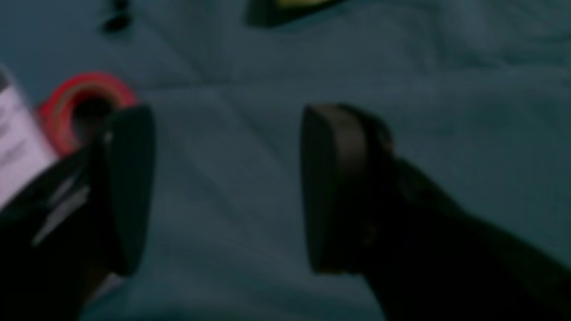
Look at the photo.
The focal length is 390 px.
please estimate depth for the red tape roll at (82, 105)
Give it in centimetres. Answer: Roughly 20.7 centimeters.
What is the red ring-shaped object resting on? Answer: It is resting on the dark blue-green cloth.
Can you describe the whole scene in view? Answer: My two dark gripper fingers reach in over a dim, creased blue-green cloth. A red ring-shaped object and a pale, blurry item with markings are at the left. Part of something yellowish shows at the top edge, and a small dark object is near the upper left.
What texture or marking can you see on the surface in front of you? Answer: The cloth has faint creases or fold lines running across it.
How far away does point (43, 122) sit from the point where this was shot in centimetres? Answer: Roughly 19.4 centimeters.
Which object has the greater depth, point (428, 39) or point (249, 292)? Answer: Point (428, 39).
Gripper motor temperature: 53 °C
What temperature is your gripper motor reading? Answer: My gripper motor is reading 53 °C.
